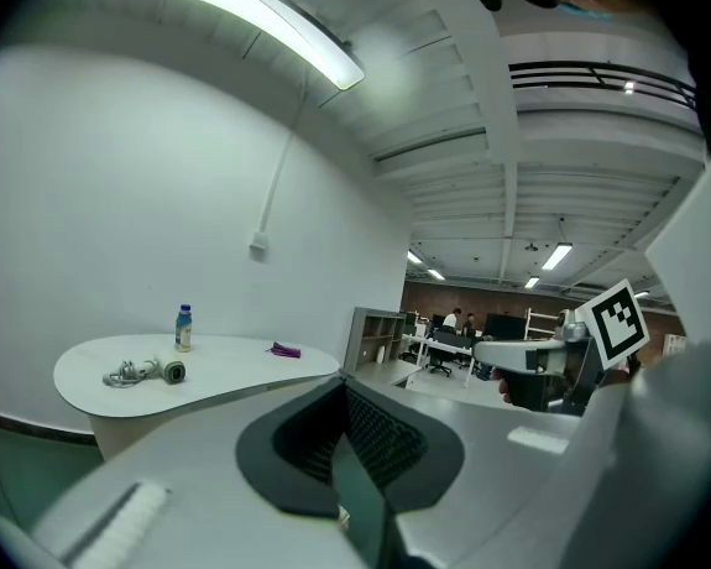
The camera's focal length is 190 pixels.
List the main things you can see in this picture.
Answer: I can see white tables, a bottle with a blue cap, a grey object with a cord, a purple item, a shelf unit, office desks with people, ceiling lights and a black-and-white square marker.
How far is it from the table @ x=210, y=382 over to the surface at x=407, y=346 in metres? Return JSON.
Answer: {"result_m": 5.05}
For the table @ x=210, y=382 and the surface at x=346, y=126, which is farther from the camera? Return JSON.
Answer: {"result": "surface at x=346, y=126"}
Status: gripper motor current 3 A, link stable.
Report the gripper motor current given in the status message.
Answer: The gripper motor current is 3 A.
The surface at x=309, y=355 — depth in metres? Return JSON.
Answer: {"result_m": 1.03}
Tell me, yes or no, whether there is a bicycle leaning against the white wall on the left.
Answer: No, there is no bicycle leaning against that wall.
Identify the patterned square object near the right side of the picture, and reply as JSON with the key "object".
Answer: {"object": "black-and-white square marker"}
